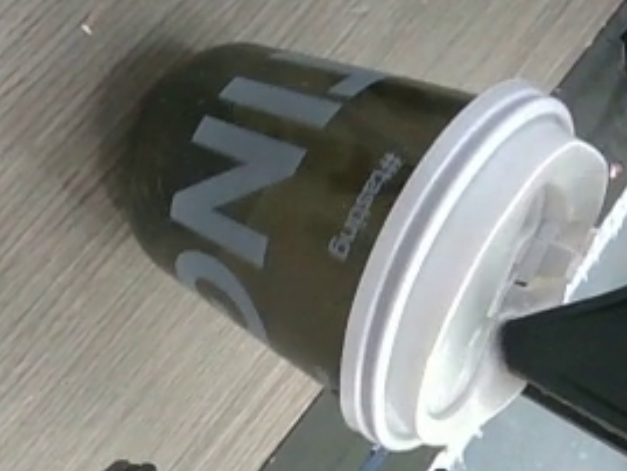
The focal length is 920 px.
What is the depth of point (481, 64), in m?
0.357
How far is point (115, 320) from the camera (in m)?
0.265
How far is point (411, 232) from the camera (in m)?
0.179
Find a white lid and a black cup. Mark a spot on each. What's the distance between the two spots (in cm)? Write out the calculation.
White lid: pixel (499, 204), depth ≈ 18.5 cm
Black cup: pixel (276, 157), depth ≈ 20.5 cm
Difference across the image ≈ 4.8 cm
Depth difference = 20.5 − 18.5 = 2.0 cm
Distance = √(difference across the image² + depth difference²) = √(4.8² + 2.0²) = 5.2 cm
